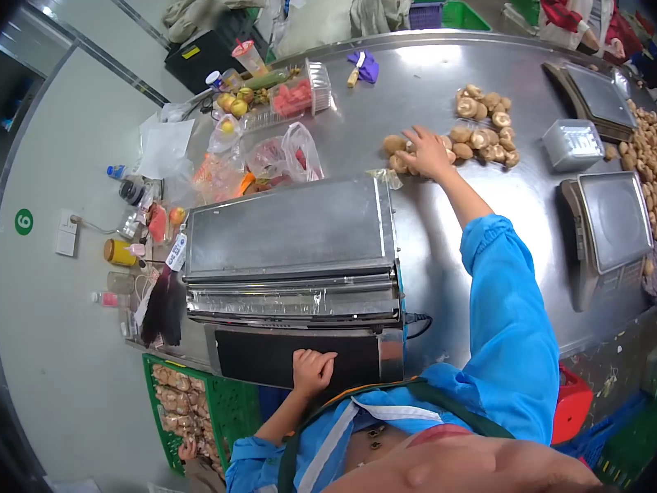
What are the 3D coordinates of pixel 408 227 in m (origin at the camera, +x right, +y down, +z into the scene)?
(0.194, -0.046, 0.590)

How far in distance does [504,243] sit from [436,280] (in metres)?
0.267

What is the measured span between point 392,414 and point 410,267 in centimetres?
40.0

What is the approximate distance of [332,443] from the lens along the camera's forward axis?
0.202 meters

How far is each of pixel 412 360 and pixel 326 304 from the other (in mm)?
268

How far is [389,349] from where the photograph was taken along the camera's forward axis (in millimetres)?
455

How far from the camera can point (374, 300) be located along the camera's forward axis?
16.79 inches

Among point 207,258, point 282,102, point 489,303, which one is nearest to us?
point 489,303

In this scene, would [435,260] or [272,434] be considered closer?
[272,434]

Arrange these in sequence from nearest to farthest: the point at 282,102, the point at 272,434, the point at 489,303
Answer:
the point at 489,303 → the point at 272,434 → the point at 282,102

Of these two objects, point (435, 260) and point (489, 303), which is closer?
point (489, 303)

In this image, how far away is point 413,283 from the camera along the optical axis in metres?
0.560

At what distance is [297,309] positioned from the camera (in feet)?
1.481

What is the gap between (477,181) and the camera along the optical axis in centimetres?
55.2

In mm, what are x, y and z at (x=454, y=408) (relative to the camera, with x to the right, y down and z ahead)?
(125, 165, 193)

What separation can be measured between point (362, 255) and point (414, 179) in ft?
0.998

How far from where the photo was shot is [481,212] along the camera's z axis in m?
0.390

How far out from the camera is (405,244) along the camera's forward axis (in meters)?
0.585

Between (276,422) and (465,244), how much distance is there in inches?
18.62

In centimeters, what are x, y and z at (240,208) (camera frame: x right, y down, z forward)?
(-19.4, -8.2, 52.9)

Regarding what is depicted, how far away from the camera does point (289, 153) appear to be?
52.2 cm

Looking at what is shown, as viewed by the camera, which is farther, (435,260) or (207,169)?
(207,169)

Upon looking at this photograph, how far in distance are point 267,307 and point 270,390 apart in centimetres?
68.0
